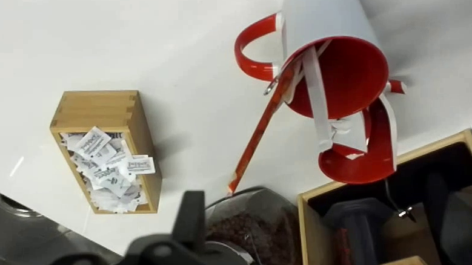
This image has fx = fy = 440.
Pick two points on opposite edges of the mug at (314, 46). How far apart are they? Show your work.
Physical span ~ 12.1 cm
Opposite edges: (281, 9), (368, 105)
Span in pixels = sqrt((368 - 281)**2 + (105 - 9)**2) = 130 px
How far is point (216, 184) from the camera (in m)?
0.673
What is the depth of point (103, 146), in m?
0.501
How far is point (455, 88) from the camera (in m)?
0.517
